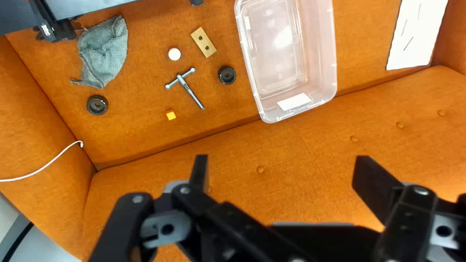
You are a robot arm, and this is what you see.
Query: What's the 3D distance the grey cloth near (102,42) to the white ball near (173,53) in cm?
Result: about 19.4 cm
Query: The grey cloth: how long in cm?
Result: about 19.9 cm
